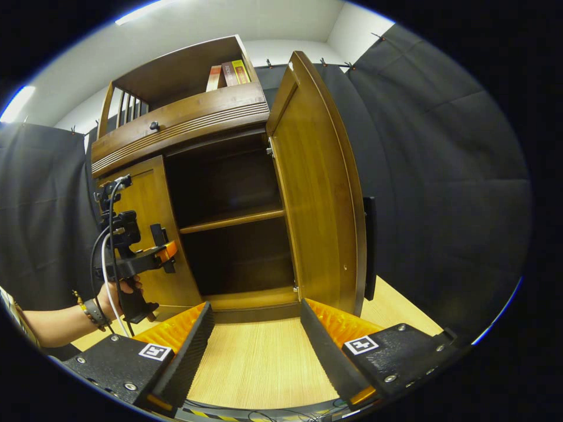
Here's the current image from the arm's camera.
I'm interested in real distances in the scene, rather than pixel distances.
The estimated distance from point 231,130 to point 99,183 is 17.8 inches.
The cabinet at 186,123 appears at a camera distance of 15.1 inches.
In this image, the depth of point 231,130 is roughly 16.2 inches.
